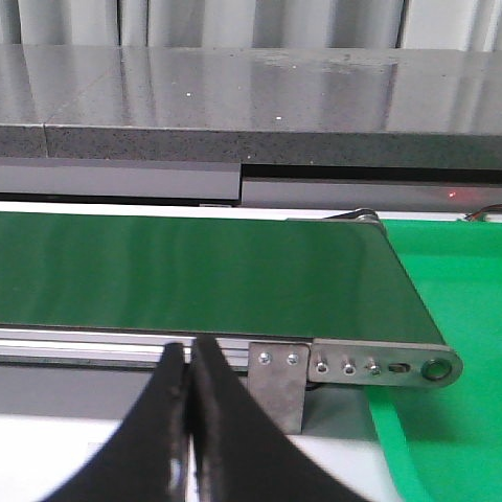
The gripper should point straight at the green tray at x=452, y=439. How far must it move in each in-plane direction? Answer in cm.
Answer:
Jog 15.3 cm right and 14.7 cm down.
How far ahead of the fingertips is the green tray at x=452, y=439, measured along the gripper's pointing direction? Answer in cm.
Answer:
I'd say 14.8 cm.
